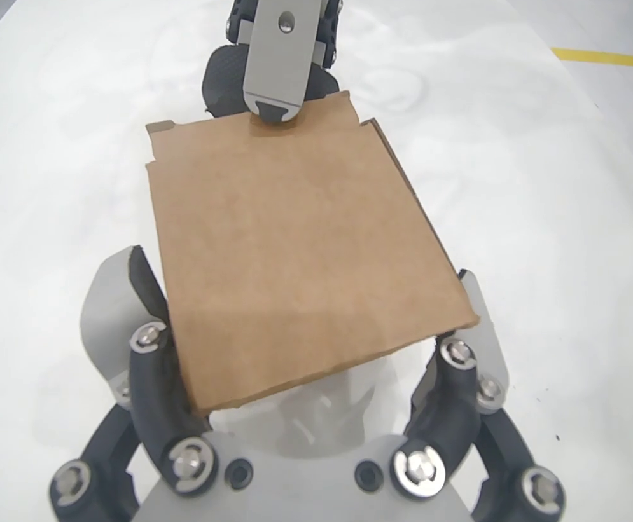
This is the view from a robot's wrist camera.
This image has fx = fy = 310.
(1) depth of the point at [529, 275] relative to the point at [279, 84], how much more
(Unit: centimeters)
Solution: About 8.3 centimetres.
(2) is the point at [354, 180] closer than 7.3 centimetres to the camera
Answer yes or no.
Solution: No.
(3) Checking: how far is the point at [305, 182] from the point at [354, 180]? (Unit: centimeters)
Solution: About 1.6 centimetres.
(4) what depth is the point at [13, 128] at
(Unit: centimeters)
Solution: About 20.8 centimetres.
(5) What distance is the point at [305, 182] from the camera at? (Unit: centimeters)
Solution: About 9.9 centimetres.
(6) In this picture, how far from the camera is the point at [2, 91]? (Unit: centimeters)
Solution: About 22.5 centimetres.
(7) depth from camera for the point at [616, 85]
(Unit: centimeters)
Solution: About 131.5 centimetres.
